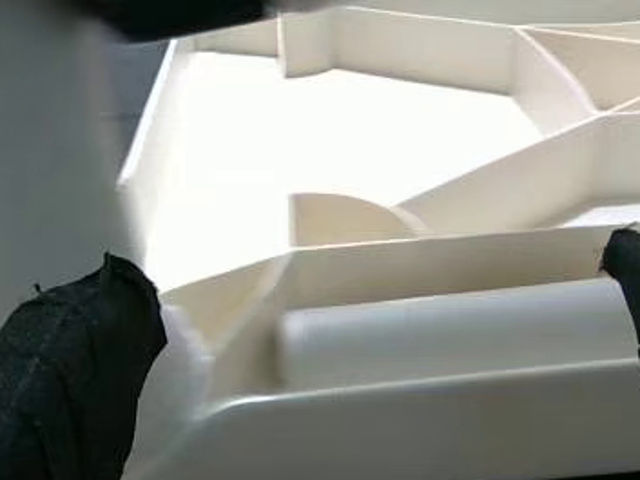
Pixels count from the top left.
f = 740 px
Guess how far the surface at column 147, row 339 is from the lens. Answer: Roughly 10.0 centimetres from the viewpoint.
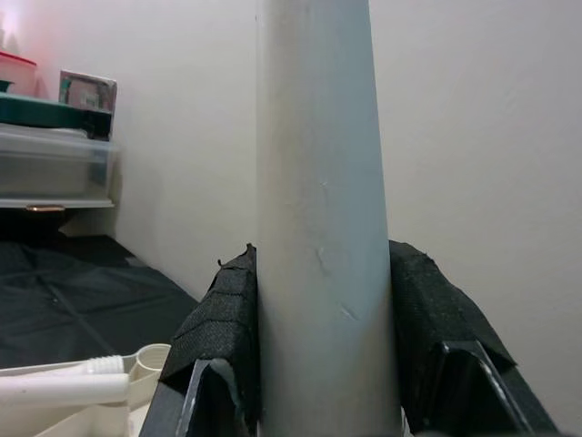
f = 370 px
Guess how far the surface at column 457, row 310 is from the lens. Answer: Roughly 6.6 centimetres from the viewpoint.
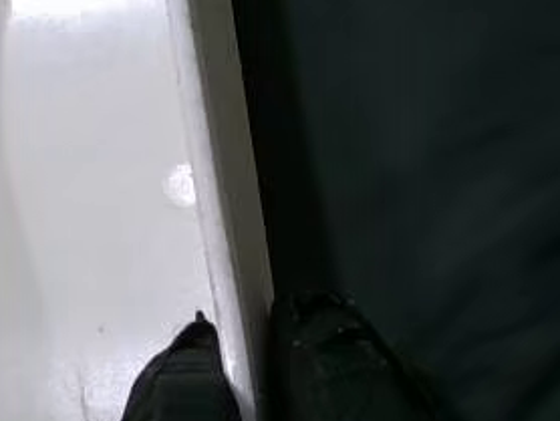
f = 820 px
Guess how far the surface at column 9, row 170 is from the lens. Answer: Roughly 13.9 centimetres from the viewpoint.
